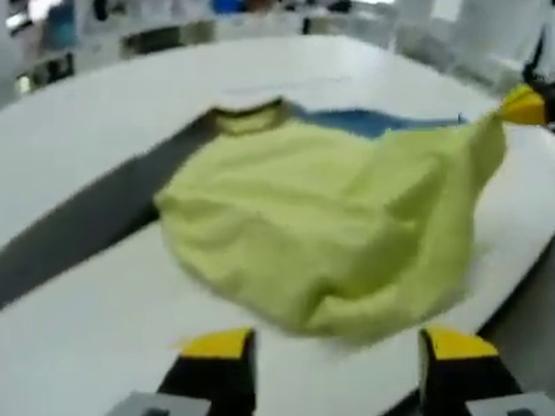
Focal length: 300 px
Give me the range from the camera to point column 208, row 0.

That's 2010 mm.

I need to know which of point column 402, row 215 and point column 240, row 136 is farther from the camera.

I think point column 240, row 136.

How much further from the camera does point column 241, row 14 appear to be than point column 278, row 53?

Something like 1199 mm.

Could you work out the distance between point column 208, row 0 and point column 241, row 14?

About 336 mm, straight-line.

